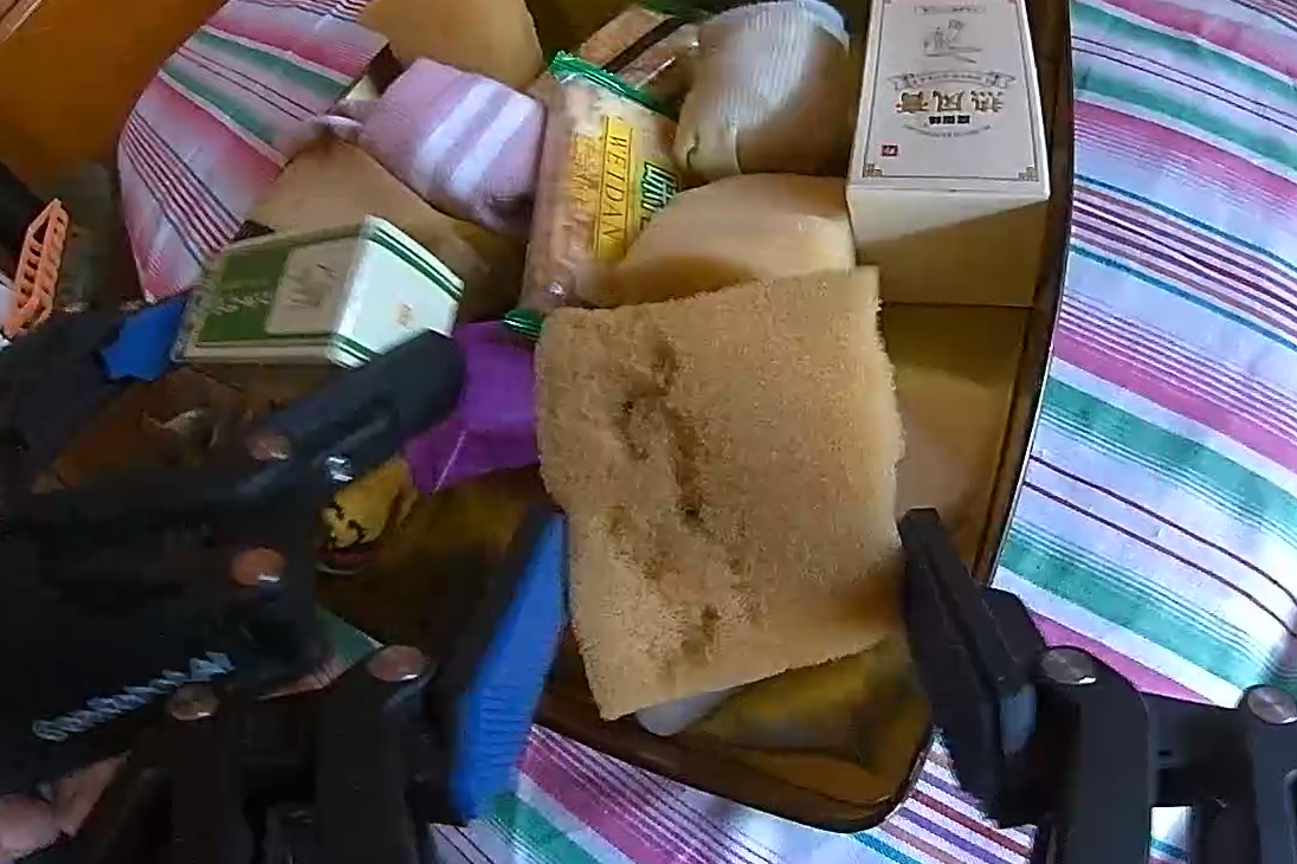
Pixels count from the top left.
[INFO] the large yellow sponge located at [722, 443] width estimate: 0.05 m
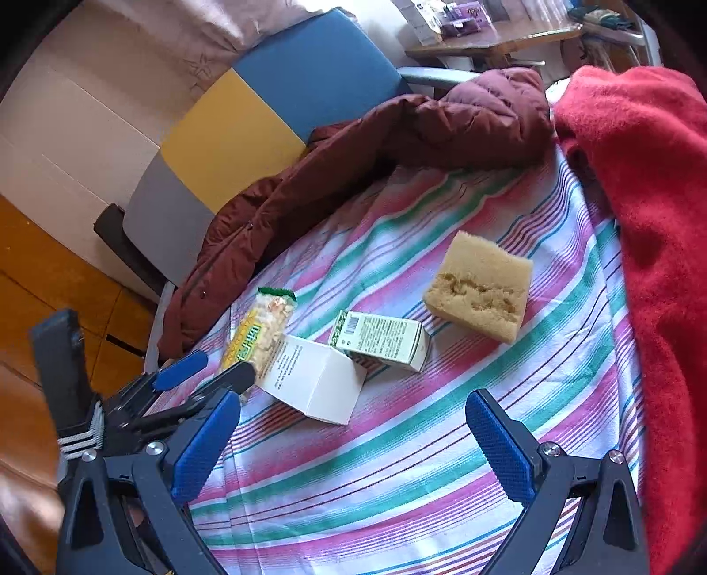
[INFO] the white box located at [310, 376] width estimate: 0.05 m
